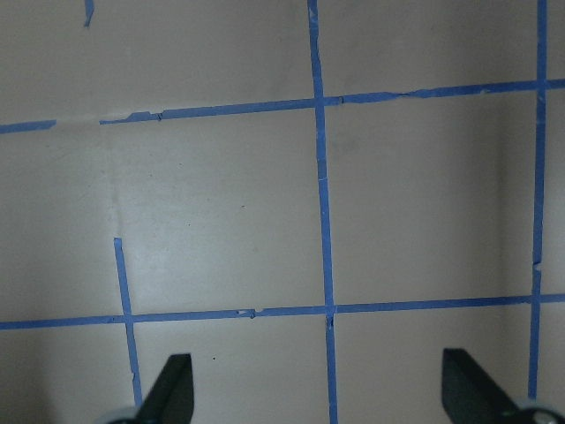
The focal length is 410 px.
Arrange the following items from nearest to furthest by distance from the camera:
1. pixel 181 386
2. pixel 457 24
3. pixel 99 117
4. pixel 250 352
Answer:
1. pixel 181 386
2. pixel 457 24
3. pixel 99 117
4. pixel 250 352

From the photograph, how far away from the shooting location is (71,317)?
19.90 inches

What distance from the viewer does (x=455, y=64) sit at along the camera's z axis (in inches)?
17.12

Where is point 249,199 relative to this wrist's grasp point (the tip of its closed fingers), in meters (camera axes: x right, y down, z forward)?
(-0.052, -0.072, 0.310)

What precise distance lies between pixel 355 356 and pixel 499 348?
0.554 feet

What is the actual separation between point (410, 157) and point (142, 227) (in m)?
0.32

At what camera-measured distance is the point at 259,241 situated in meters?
0.48

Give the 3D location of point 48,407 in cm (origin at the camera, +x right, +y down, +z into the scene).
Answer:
(-30.6, 25.3, 52.8)

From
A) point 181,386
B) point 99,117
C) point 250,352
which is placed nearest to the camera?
point 181,386

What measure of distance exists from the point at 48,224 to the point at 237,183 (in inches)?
9.17

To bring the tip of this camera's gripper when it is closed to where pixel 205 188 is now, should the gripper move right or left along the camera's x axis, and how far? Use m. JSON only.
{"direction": "left", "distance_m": 0.102}

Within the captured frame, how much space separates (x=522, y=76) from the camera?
1.421 feet

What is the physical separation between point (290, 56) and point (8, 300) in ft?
1.48

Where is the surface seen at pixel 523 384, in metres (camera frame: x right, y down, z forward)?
(0.285, 0.206, 0.488)

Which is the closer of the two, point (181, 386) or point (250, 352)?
point (181, 386)

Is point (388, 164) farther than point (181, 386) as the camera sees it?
Yes

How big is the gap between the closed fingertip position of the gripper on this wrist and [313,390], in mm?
381

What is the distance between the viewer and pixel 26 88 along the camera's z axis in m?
0.46

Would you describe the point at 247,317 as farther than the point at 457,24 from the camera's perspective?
Yes

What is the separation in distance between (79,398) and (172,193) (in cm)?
29.6

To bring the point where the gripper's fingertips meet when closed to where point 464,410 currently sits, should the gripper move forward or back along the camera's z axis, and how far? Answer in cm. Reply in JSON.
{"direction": "back", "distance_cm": 3.3}

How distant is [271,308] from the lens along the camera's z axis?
0.49 metres

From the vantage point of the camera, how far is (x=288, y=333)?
0.49m

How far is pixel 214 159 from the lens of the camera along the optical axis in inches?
18.30

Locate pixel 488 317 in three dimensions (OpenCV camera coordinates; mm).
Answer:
(238, 123, 477)

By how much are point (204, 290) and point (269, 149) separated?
18.4cm

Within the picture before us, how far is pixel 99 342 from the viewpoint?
20.02 inches
